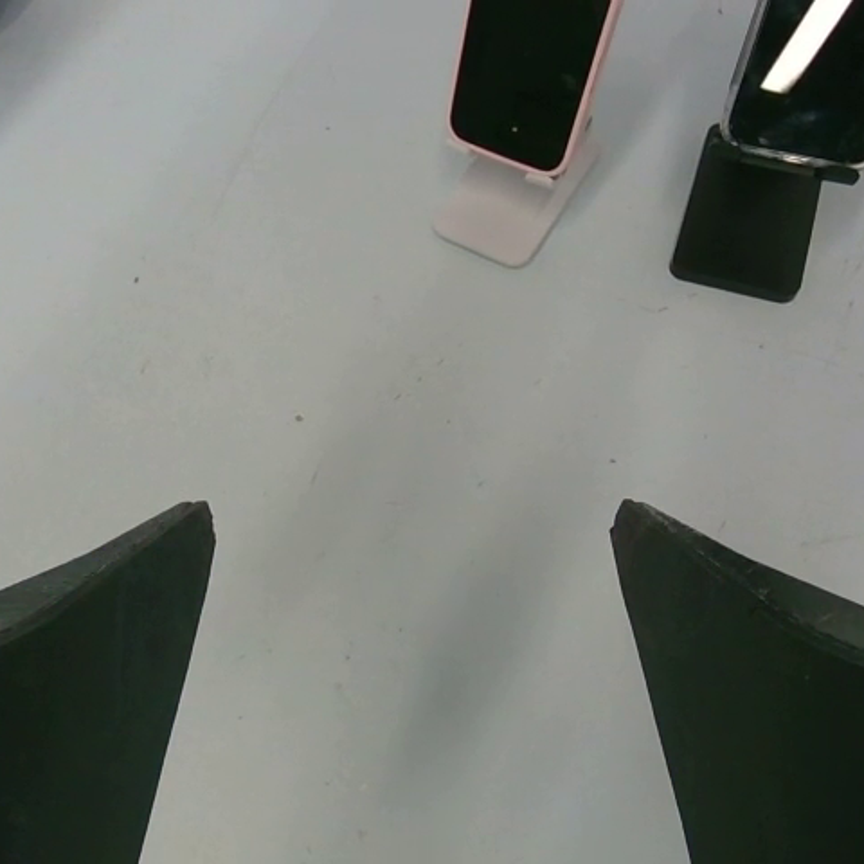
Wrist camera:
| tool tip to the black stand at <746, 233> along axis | 26.1 cm |
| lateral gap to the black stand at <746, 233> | 18.9 cm to the right |
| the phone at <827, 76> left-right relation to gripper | Right |
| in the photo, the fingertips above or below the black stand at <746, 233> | Below |
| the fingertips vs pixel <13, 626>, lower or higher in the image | Higher |
